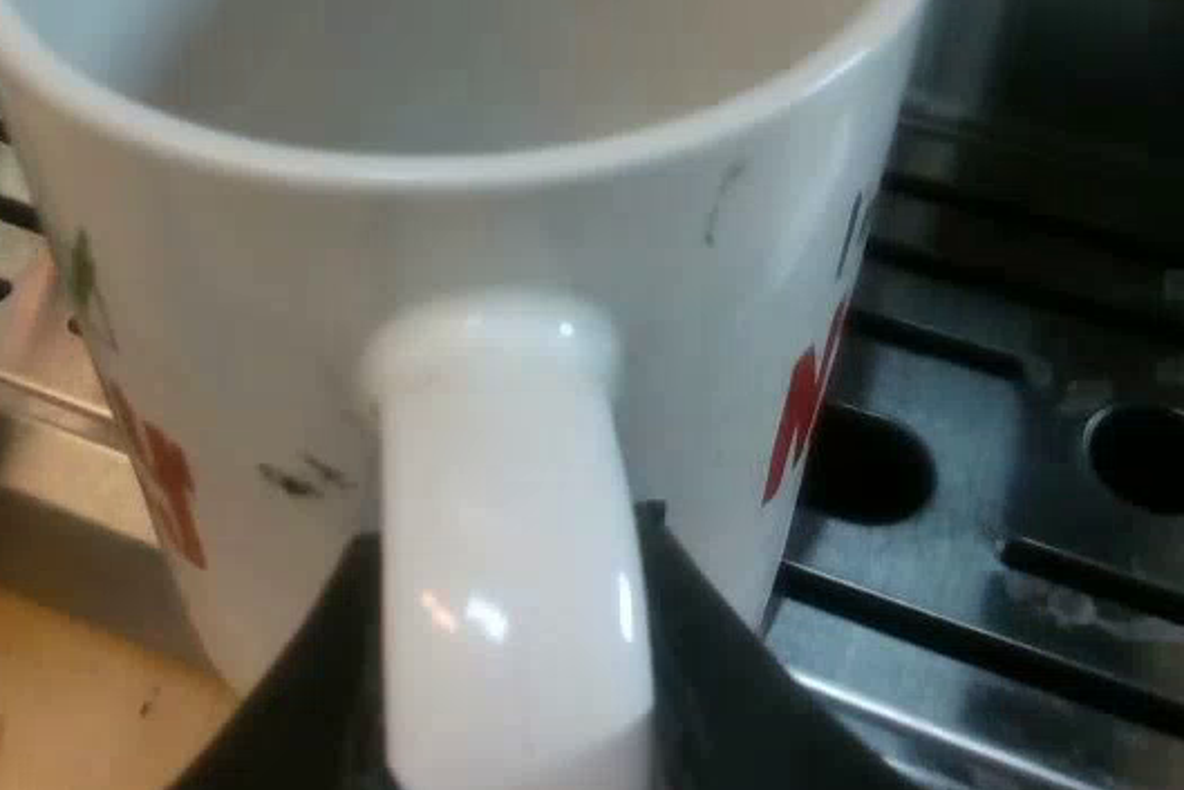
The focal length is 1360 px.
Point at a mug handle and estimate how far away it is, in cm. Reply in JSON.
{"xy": [515, 605], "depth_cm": 9.0}
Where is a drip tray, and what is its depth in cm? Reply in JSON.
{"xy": [983, 587], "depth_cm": 18.4}
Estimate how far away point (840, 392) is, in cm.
20.5
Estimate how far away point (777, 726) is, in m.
0.078
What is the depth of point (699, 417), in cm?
12.7
